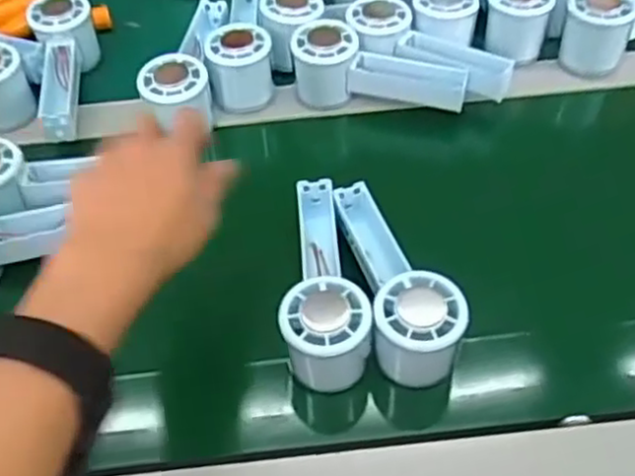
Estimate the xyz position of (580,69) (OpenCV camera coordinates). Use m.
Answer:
(0.239, -0.154, 0.658)

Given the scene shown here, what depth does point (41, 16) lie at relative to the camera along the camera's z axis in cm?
64.9

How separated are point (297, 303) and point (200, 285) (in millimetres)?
215

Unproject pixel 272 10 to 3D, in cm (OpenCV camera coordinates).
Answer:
(-4.0, -20.5, 64.1)

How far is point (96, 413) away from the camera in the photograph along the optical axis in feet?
1.154

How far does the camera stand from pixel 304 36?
609mm

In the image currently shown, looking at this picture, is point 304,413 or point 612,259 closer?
point 304,413

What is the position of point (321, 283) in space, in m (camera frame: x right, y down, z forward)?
(0.003, 0.029, 0.462)

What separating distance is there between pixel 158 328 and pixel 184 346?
2.8 cm

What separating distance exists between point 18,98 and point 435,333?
1.412 ft

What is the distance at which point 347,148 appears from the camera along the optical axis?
0.687 m

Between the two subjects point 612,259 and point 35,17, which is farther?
point 612,259

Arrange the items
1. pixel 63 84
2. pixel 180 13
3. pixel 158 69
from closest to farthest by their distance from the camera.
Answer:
pixel 158 69, pixel 63 84, pixel 180 13

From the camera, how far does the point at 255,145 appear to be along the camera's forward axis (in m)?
0.687

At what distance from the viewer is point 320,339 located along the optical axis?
0.438m

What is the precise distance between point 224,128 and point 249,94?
0.042 metres

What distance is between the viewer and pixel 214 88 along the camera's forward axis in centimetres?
62.4

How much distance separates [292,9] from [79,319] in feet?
1.343

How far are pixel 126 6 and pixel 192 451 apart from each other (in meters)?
0.479

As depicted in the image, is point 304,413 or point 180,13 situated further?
point 180,13

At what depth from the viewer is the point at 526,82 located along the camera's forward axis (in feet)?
2.236

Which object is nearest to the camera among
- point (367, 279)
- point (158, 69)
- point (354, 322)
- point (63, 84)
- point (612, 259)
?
point (354, 322)

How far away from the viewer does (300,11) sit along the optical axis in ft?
2.102
